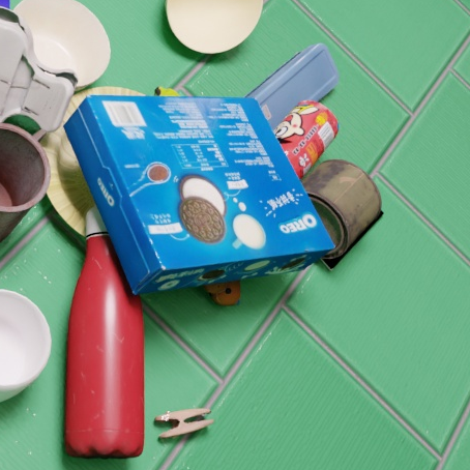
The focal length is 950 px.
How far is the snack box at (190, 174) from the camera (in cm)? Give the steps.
Edge pixels: (64, 127), (333, 247)
Actual size across the line of sight ≈ 29.6 cm
Size in pixels = √((333 - 64)² + (247 - 127)²) = 295 px
Distance from the camera = focal length × actual size / size in pixels = 950 × 29.6 / 295 = 95.3 cm
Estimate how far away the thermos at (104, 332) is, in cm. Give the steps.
Edge pixels: (94, 207), (94, 456)
Actual size across the line of sight ≈ 23.6 cm
Size in pixels = 456 - 207 = 249 px
Distance from the camera = focal length × actual size / size in pixels = 950 × 23.6 / 249 = 90.0 cm
